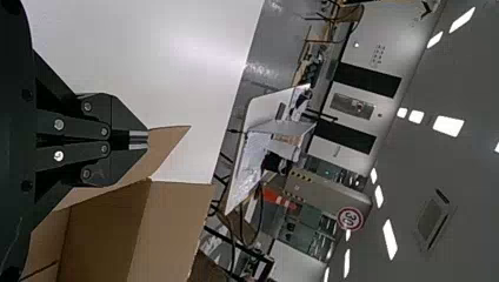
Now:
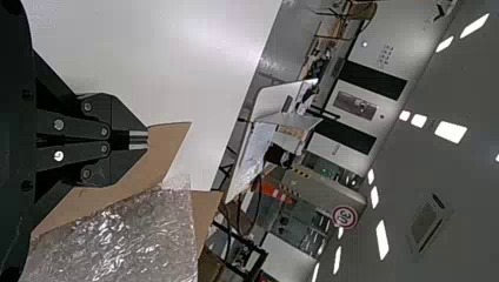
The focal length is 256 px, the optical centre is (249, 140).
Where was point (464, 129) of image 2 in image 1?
[461, 122]
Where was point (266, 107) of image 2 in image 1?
[259, 116]
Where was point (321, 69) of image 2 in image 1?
[315, 73]
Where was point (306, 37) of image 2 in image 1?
[297, 42]
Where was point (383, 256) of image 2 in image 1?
[392, 256]
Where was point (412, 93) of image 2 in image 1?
[407, 90]
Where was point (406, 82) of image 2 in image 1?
[401, 80]
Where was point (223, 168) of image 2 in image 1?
[221, 179]
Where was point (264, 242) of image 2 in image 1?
[271, 250]
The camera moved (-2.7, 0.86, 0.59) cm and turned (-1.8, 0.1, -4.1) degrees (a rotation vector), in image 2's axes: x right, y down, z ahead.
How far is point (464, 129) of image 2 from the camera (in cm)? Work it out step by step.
In image 1: (461, 122)
Lens distortion: small
Corrected for the turn = (461, 122) rotated by (1.8, -0.1, 4.1) degrees = (462, 129)
Shift in x = 462 - 464 = -2 px, too small to triangulate
Depth: about 401.1 cm
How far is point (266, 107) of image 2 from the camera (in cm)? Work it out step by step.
In image 1: (259, 116)
Lens distortion: small
Corrected for the turn = (259, 116) rotated by (1.8, -0.1, 4.1) degrees = (261, 109)
Shift in x = 261 - 266 = -5 px, too small to triangulate
Depth: about 117.9 cm
